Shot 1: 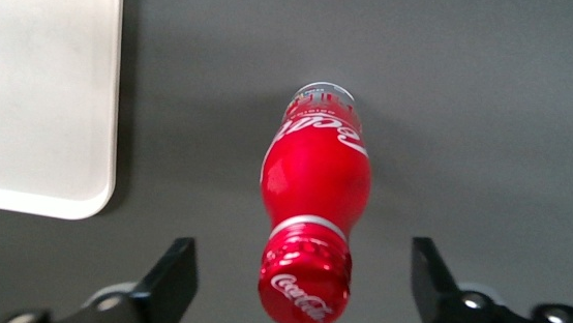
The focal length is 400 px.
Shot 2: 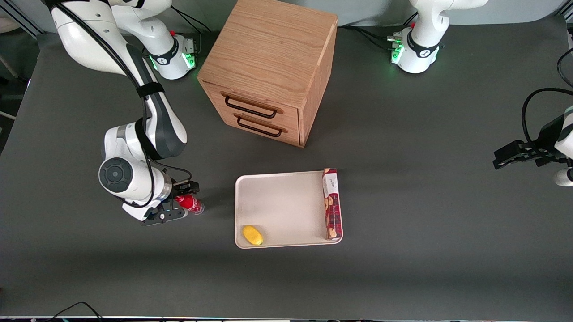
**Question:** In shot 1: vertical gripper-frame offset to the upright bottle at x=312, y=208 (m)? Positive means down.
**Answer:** -0.022

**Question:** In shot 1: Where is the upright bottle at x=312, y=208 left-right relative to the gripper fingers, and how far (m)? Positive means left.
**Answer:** -0.006

